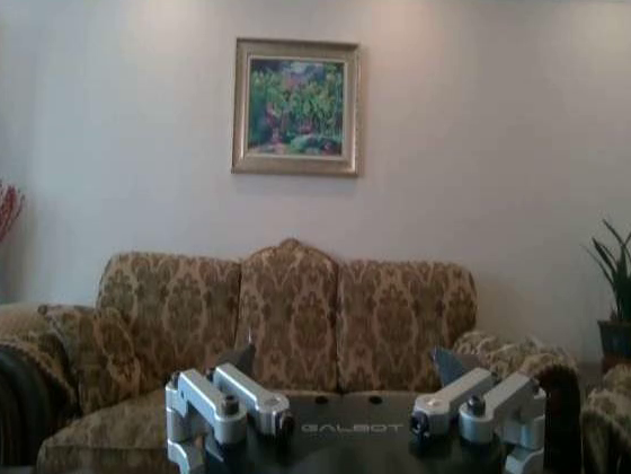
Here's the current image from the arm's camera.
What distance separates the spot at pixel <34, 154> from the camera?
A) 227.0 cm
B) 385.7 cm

A

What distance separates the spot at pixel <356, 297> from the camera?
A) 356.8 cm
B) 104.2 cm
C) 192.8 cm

C

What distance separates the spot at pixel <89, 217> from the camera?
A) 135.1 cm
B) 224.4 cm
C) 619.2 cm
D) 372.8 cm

B

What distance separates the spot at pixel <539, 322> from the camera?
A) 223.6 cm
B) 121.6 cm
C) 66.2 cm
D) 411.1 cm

A

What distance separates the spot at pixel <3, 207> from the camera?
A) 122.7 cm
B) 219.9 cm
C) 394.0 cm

B

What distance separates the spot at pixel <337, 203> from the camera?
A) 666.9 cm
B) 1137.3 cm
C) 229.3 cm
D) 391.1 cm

C

